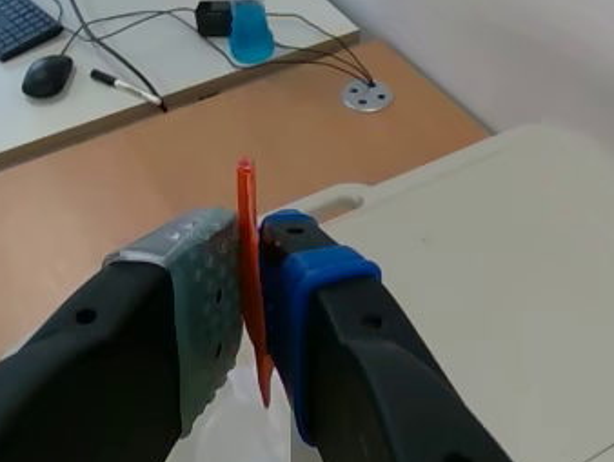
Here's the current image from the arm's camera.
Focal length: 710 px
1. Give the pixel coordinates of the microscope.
microscope not visible
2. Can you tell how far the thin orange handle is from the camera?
~5.0in
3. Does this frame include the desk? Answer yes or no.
yes
